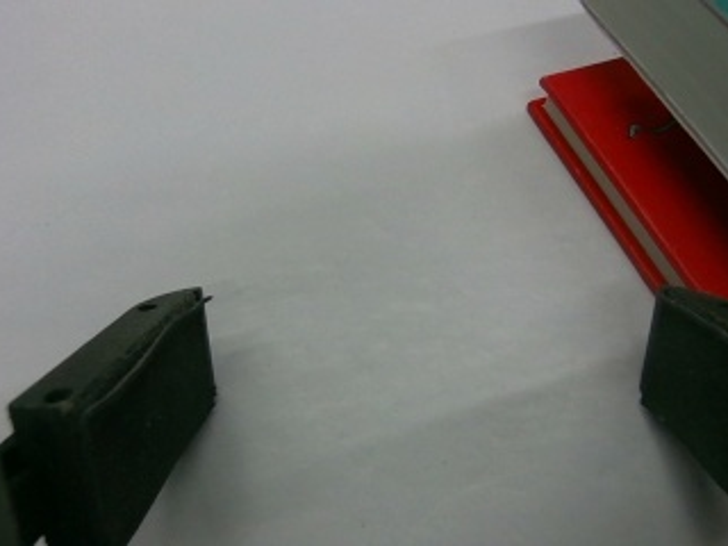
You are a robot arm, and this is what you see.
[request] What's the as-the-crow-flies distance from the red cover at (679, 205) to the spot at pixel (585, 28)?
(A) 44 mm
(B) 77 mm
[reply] B
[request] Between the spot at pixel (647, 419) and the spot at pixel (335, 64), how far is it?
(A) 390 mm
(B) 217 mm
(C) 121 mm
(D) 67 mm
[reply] C
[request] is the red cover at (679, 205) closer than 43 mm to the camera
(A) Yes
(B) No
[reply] B
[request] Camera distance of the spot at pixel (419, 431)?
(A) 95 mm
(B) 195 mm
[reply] A
